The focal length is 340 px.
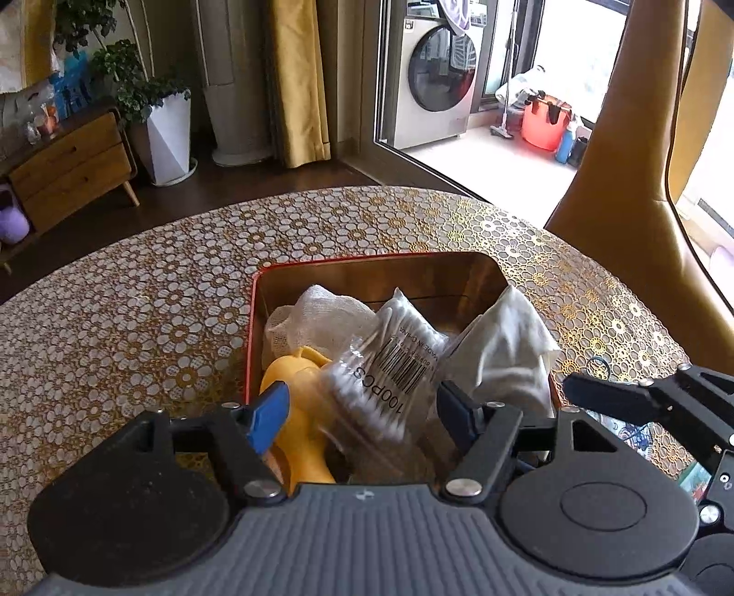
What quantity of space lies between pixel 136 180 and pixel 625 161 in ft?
5.75

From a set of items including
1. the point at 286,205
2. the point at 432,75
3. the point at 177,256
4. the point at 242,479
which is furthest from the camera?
the point at 432,75

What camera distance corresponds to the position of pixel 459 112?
1.55 metres

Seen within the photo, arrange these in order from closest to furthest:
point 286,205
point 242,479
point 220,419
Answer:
point 242,479
point 220,419
point 286,205

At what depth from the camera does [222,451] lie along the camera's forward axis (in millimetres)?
71

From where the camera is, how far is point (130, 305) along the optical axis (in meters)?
0.28

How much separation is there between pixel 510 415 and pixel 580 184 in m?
0.62

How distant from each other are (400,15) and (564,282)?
1.26 metres

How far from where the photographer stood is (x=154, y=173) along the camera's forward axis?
119.4 centimetres

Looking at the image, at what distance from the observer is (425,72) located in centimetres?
124.4

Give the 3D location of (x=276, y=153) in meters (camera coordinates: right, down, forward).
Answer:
(-0.373, -0.647, 1.341)

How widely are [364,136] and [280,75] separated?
43.8 cm

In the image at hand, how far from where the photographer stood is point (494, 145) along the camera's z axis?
1702 millimetres

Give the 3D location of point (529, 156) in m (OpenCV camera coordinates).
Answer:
(0.956, -0.852, 1.677)

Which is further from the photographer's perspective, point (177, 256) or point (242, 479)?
point (177, 256)

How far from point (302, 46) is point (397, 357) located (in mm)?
1231

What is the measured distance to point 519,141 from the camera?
1.80 meters

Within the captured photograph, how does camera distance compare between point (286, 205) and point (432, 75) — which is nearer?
point (286, 205)

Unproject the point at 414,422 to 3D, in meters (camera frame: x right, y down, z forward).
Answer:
(0.027, 0.061, 0.171)

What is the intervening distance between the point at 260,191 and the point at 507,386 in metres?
1.25

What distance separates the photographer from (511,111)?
5.805 feet

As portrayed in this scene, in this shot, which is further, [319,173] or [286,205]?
[319,173]

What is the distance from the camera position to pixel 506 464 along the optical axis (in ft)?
0.22
